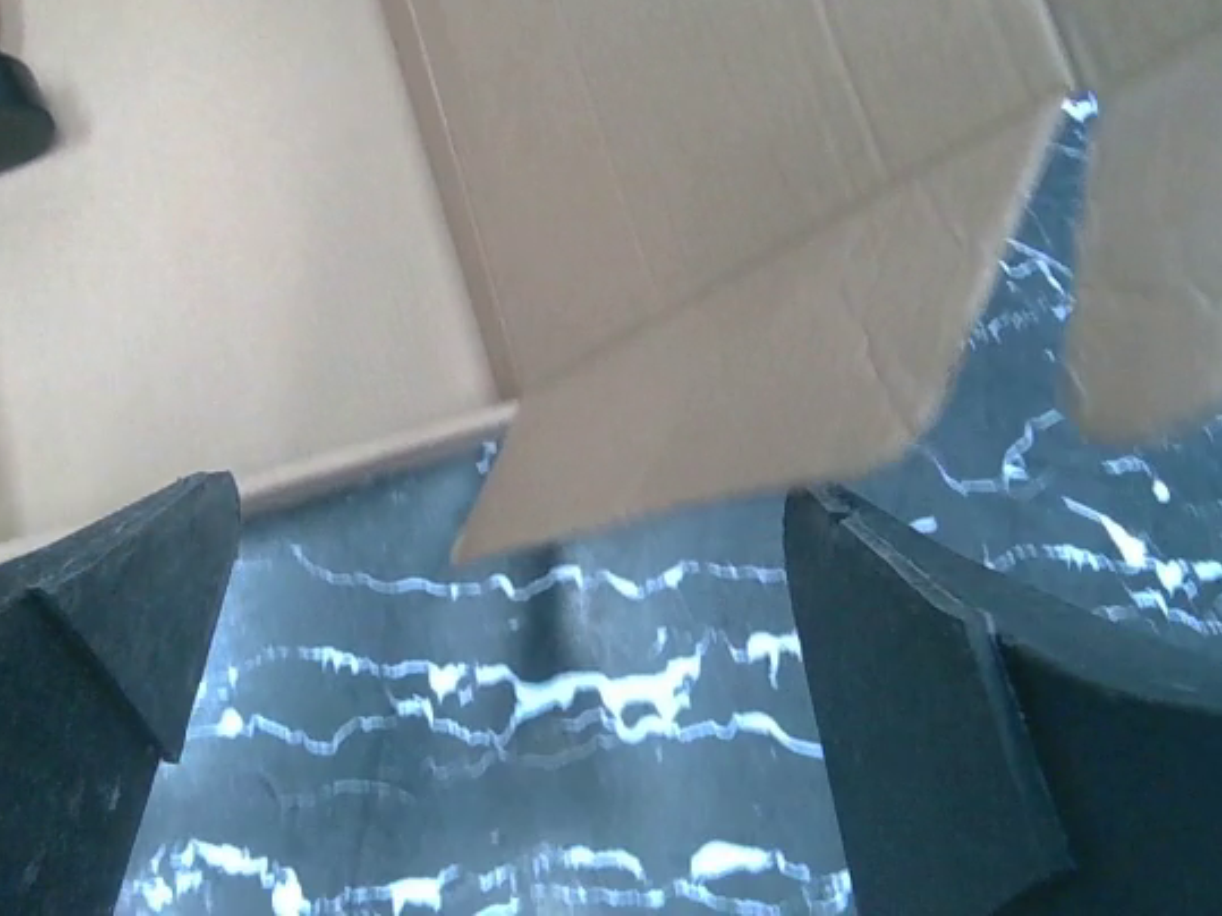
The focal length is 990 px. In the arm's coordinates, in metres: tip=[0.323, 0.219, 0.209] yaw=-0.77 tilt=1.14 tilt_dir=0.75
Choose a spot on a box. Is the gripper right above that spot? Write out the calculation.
Box: at (556, 109)
Where the gripper would land: (459, 582)
Offset right in the image ~ 0.019 m
Offset up in the image ~ 0.110 m
Image right, in the arm's axes = (cos(yaw), sin(yaw)) = (cos(-0.77), sin(-0.77)) = (0.718, -0.696)
Image up, in the arm's axes = (-sin(yaw), cos(yaw)) = (0.696, 0.718)
Move = offset right * image right + offset up * image up = 0.019 * (0.718, -0.696) + 0.110 * (0.696, 0.718) = (0.090, 0.066) m
Target = tip + move = (0.323, 0.219) + (0.090, 0.066) = (0.413, 0.285) m
Distance to move = sqrt(0.090**2 + 0.066**2) = 0.112 m
Lined up (within 0.02 m)? 0.112 >= 0.02, so no
